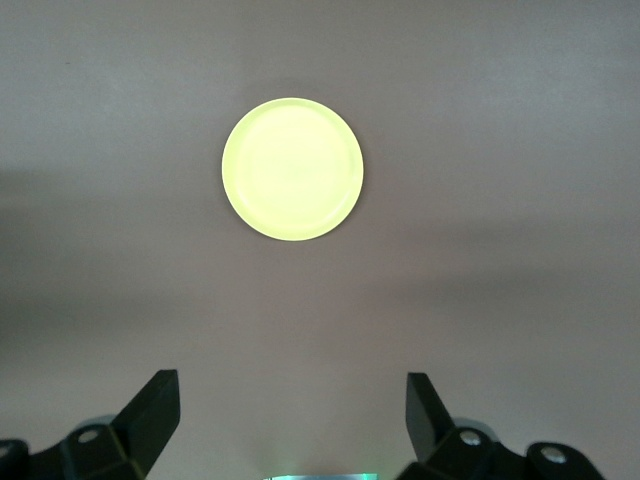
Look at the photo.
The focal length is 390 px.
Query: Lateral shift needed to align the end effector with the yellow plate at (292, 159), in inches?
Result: 1.0 inches to the left
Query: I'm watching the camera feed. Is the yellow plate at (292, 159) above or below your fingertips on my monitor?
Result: above
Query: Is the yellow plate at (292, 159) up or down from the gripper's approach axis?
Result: up
